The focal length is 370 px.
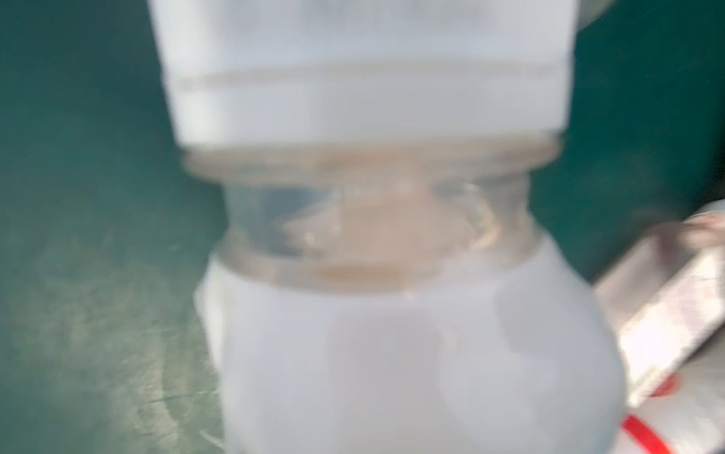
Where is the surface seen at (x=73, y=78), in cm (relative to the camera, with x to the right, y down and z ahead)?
(-10.4, -4.8, 15.2)

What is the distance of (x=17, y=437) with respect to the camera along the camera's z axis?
0.158m

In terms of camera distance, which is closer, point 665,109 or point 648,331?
point 648,331

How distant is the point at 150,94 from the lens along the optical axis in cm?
15.9

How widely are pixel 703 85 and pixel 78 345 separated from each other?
1.211ft

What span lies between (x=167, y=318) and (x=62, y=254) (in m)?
0.044

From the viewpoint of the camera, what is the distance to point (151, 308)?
166 mm

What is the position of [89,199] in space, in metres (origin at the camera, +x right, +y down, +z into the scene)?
(-0.106, -0.009, 0.157)

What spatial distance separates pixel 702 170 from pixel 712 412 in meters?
0.154

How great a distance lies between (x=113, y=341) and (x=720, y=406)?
14.12 inches

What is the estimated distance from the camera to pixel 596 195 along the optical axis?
0.222 meters

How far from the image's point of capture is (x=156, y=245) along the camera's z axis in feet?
0.538

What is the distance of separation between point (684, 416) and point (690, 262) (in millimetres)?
106

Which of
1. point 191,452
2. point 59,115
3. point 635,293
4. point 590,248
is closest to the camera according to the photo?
point 59,115

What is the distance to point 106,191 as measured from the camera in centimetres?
15.8

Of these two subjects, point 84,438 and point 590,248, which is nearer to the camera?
point 84,438

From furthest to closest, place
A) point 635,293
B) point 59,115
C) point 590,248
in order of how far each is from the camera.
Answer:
point 590,248
point 635,293
point 59,115

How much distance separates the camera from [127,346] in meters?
0.165

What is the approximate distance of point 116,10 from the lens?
15.4cm

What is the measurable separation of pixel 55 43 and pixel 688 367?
1.259 feet

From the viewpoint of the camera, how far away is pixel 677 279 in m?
0.196

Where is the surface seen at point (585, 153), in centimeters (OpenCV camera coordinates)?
(13.2, -3.9, 21.6)

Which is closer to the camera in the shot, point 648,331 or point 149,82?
point 149,82
